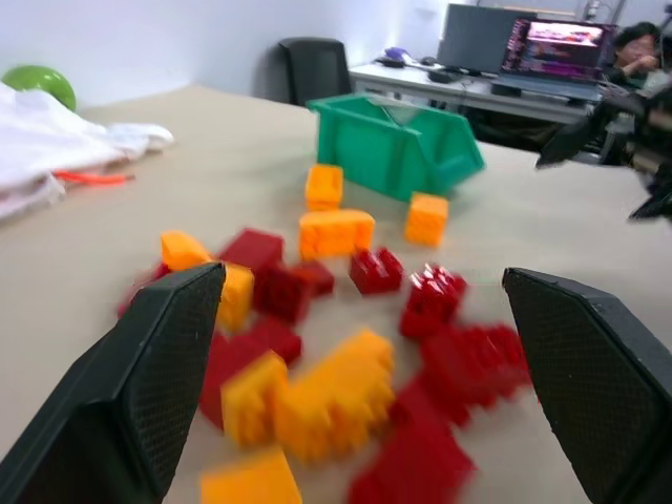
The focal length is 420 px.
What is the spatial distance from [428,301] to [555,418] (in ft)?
0.644

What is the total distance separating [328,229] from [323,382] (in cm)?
16.6

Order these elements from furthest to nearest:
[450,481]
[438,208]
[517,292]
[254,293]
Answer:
[438,208] → [254,293] → [450,481] → [517,292]

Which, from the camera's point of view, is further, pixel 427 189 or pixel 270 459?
pixel 427 189

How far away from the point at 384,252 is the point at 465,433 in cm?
14.3

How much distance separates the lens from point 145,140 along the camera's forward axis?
0.511 metres

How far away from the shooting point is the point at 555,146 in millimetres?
331

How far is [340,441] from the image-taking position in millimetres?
191

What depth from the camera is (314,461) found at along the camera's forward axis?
0.630 ft

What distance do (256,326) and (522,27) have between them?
4.921 ft

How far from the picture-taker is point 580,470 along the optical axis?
71 mm

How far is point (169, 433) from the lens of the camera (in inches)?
2.73

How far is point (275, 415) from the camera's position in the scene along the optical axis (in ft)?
0.618

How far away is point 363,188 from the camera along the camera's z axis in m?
0.493

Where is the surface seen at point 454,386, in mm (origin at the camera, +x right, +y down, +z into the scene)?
(59, 67, 207)

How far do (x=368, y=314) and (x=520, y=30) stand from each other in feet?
4.701

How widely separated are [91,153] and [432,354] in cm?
43.1

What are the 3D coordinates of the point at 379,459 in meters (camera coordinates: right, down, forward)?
(0.018, 0.086, 0.171)

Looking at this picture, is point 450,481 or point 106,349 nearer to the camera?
point 106,349

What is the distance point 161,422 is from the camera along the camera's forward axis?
6.6cm

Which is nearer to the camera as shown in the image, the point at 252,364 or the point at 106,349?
the point at 106,349

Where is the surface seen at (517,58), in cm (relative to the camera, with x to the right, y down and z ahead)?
(61.1, -65.7, 138.2)

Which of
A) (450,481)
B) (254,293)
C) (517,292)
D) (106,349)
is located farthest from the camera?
(254,293)
